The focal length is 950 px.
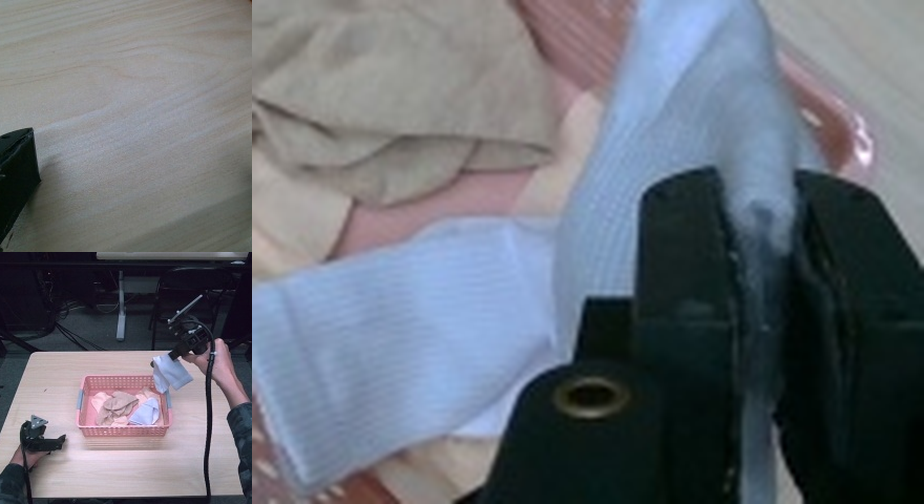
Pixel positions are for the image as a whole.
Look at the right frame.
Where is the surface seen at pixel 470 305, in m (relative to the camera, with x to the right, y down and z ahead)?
(-0.040, 0.019, 0.339)

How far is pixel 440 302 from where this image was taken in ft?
1.115

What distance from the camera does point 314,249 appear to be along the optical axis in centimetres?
36.5

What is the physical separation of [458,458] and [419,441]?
1.6 cm

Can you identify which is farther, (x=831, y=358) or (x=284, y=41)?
(x=284, y=41)

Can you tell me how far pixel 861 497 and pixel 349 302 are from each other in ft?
0.890

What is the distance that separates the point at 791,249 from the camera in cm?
9.5

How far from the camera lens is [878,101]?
375mm

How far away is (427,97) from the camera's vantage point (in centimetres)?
34.9

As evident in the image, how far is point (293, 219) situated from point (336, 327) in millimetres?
61

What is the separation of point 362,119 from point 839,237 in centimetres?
28.5

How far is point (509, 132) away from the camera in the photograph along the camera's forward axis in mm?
356

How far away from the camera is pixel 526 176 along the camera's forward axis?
0.373m

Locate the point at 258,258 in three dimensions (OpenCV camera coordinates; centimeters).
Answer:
(-12.3, 0.2, 36.9)

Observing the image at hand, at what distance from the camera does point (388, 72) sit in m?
0.352

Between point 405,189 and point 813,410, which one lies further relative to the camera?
point 405,189
